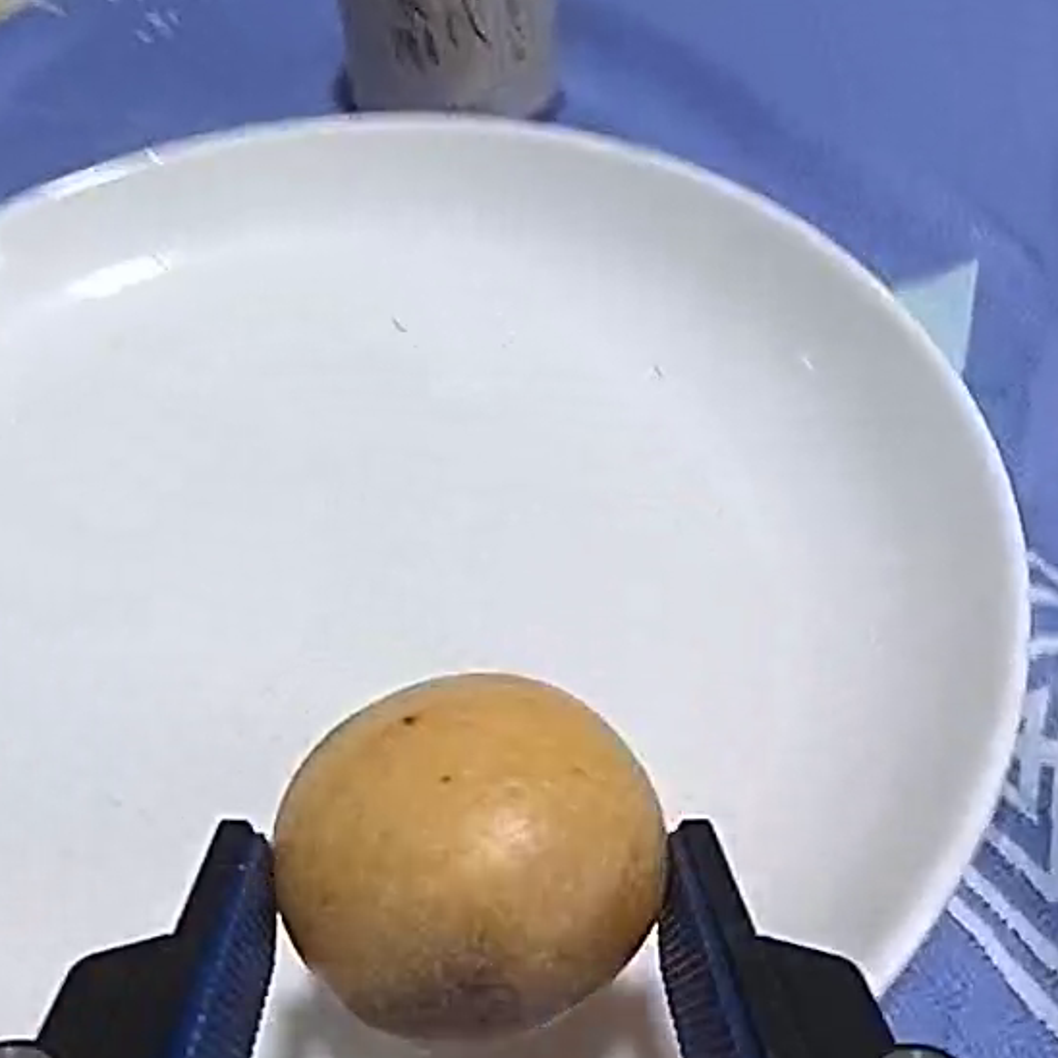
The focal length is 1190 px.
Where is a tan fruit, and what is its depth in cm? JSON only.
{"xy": [473, 854], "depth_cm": 10.6}
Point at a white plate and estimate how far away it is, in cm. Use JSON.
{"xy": [464, 435], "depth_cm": 24.3}
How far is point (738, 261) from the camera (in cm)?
24.2
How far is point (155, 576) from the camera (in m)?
0.22
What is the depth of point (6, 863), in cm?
18.3
